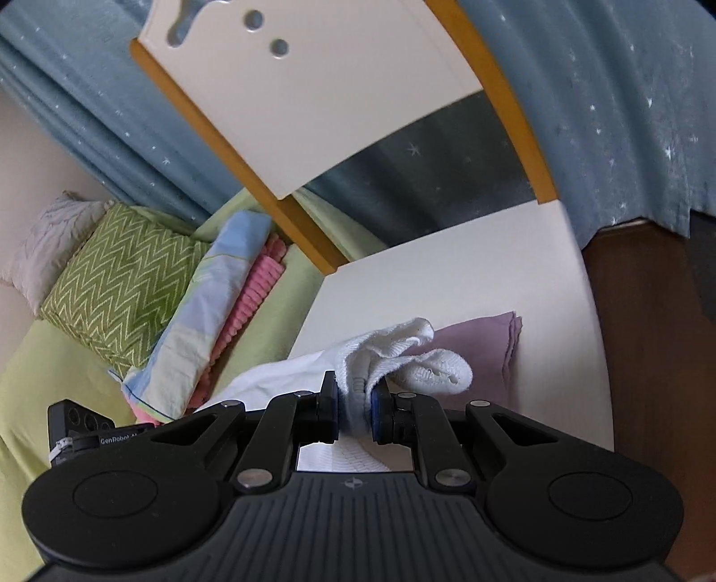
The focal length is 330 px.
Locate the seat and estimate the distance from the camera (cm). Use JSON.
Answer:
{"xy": [448, 260], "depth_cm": 37.0}

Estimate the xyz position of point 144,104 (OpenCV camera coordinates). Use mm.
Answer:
(-589, -561, 678)

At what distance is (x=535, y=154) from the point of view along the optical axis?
0.897ft

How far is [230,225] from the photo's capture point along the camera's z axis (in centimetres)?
68.3

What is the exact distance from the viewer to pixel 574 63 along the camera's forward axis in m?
0.355

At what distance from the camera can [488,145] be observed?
523mm

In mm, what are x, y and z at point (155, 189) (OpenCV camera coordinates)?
(-660, -380, 925)

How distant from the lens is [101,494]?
0.041 meters

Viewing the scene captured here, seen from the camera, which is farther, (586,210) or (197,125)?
(586,210)

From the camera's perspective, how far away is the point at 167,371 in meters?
0.532

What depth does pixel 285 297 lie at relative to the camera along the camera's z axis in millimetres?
643

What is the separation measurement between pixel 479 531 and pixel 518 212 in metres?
0.369

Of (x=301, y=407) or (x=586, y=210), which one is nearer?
(x=301, y=407)

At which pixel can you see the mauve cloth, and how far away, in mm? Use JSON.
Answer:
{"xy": [488, 340], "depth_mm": 259}

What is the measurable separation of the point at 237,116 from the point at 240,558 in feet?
1.482

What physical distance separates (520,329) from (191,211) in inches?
41.37

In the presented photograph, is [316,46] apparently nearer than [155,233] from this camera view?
Yes

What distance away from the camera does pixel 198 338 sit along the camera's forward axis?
57.1cm

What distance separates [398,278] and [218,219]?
0.565 m
